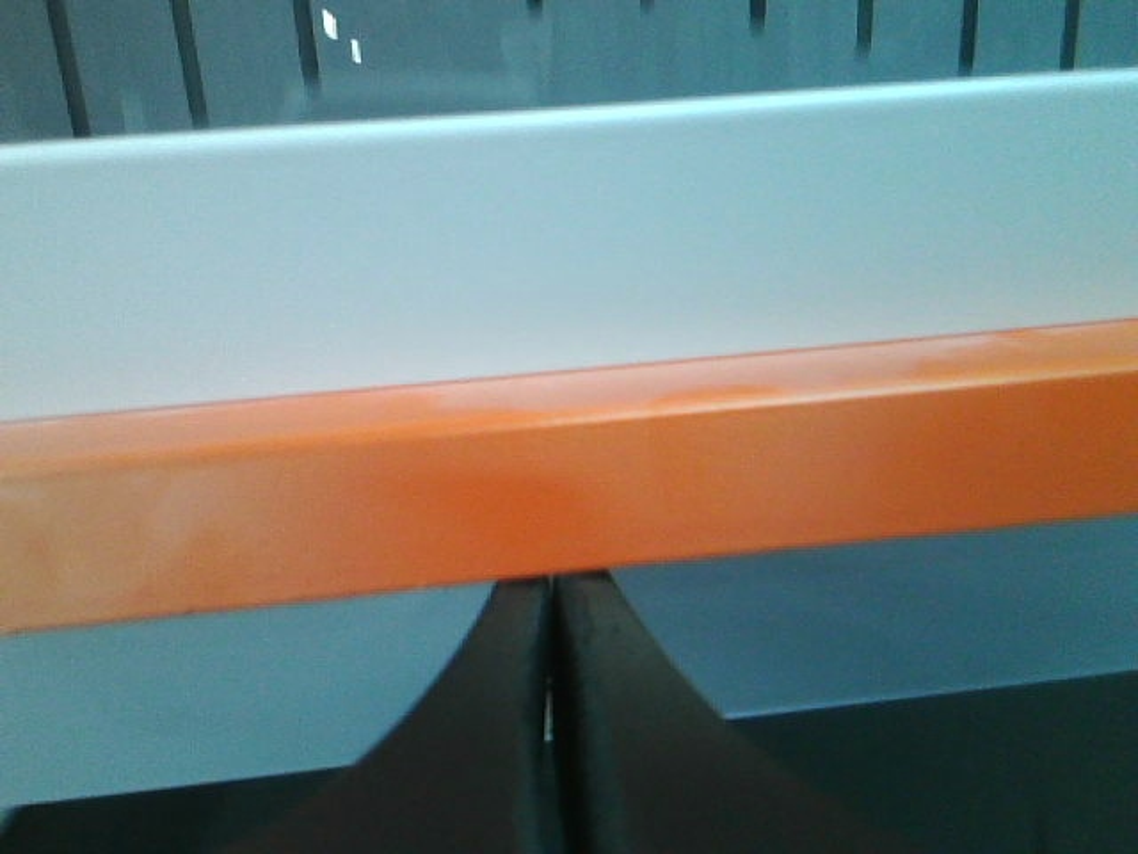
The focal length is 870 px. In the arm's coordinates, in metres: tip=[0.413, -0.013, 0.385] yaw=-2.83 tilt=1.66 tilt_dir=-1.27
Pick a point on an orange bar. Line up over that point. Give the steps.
Orange bar: pixel (317, 497)
Where the gripper would land: (552, 602)
Error right in the image ≈ -0.030 m
Error up in the image ≈ 0.003 m
Image right, in the arm's axes = (cos(yaw), sin(yaw)) = (cos(-2.83), sin(-2.83)) = (-0.952, -0.307)
Image up, in the arm's axes = (-sin(yaw), cos(yaw)) = (0.307, -0.952)
Move = error right · image right + error up · image up = -0.030 · (-0.952, -0.307) + 0.003 · (0.307, -0.952) = (0.029, 0.006) m
New position = tip + move = (0.413, -0.013) + (0.029, 0.006) = (0.442, -0.007) m
Distance to move = √(0.029² + 0.006²) = 0.030 m
Lined up before moving (within 0.02 m)? 0.030 ≥ 0.02, so no
